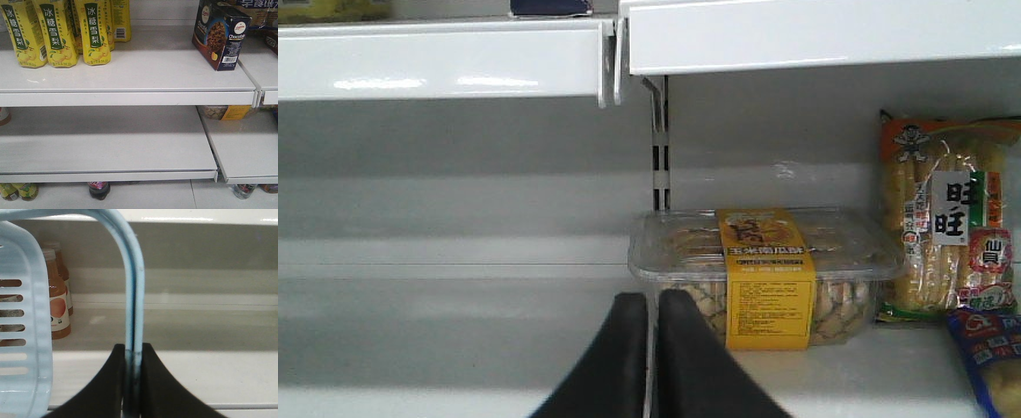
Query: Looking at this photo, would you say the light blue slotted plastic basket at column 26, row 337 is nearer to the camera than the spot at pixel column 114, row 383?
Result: no
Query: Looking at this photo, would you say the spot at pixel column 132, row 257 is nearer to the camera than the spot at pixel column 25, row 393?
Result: yes
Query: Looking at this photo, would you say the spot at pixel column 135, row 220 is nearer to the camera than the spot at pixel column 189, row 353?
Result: yes
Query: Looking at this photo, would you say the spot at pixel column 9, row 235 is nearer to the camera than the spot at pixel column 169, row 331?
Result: yes
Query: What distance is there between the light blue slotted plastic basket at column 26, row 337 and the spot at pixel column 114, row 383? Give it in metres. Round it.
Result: 0.19 m
